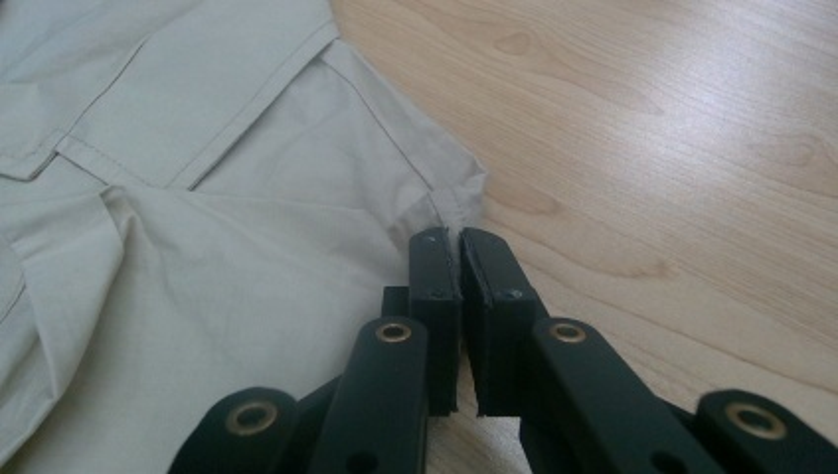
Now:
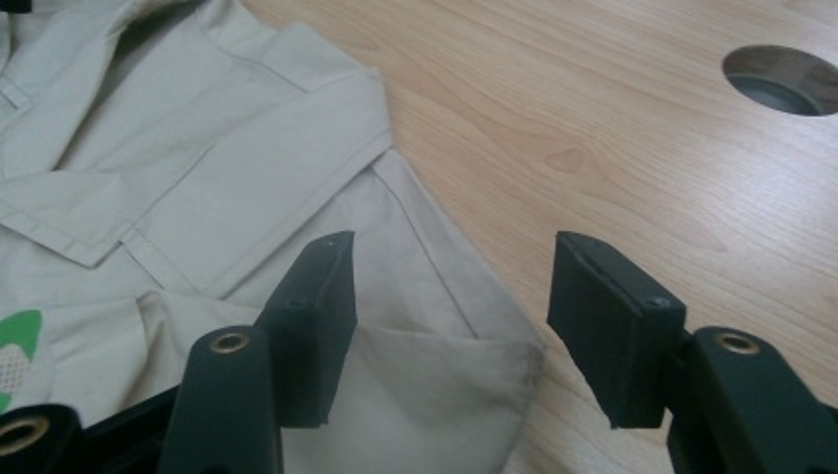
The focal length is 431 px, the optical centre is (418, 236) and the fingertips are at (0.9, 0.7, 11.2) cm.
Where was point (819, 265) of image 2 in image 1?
[740, 120]
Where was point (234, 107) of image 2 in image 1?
[158, 6]
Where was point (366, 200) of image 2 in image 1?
[320, 89]
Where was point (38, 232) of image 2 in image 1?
out of view
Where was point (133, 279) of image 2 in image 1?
[81, 185]
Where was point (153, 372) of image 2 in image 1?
[131, 266]
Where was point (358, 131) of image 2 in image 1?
[302, 21]
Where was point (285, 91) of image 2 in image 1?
out of view
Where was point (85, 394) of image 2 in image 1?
[64, 285]
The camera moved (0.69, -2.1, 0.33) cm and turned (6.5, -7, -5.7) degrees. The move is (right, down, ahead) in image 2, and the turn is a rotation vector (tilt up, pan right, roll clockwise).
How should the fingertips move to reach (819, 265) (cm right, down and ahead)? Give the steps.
Match in image 1: (740, 120)
Lens distortion: small
With the camera's turn undone = (740, 120) rotated by (-6.5, 7, 5.7) degrees = (831, 199)
Disparity in y = 199 - 265 = -66 px
Pixels from centre = 199 - 236 = -37 px
Depth = (focal length * move down - pixels from centre * move ahead) / disparity = (431 * (-2.1) - (-37) * 0.33) / (-66) = (-905.1 - (-12.21)) / (-66) = -892.89 / (-66) = 13.5 cm
Right of the camera = (x - centre x) * depth / focal length = (819 - 418) * 13.5 / 431 = 12.6 cm
Down from the camera = (y - centre y) * depth / focal length = (265 - 236) * 13.5 / 431 = 0.9 cm
Offset = (right, down, depth) - fingertips = (12.6, 0.9, 13.5) - (0.9, 0.7, 11.2) = (11.7, 0.2, 2.3) cm
Between the fingers? no
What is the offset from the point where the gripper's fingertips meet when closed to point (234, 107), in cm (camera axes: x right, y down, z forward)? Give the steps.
Match in image 1: (158, 6)
Lens distortion: small
With the camera's turn undone = (158, 6) rotated by (-6.5, 7, 5.7) degrees = (255, 57)
Disparity in y = 57 - 107 = -50 px
Pixels from centre = 57 - 236 = -179 px
Depth = (focal length * move down - pixels from centre * move ahead) / disparity = (431 * (-2.1) - (-179) * 0.33) / (-50) = (-905.1 - (-59.07)) / (-50) = -846.03 / (-50) = 16.9 cm
Right of the camera = (x - centre x) * depth / focal length = (234 - 418) * 16.9 / 431 = -7.2 cm
Down from the camera = (y - centre y) * depth / focal length = (107 - 236) * 16.9 / 431 = -5.1 cm
Offset = (right, down, depth) - fingertips = (-7.2, -5.1, 16.9) - (0.9, 0.7, 11.2) = (-8.1, -5.8, 5.7) cm
Between the fingers? no
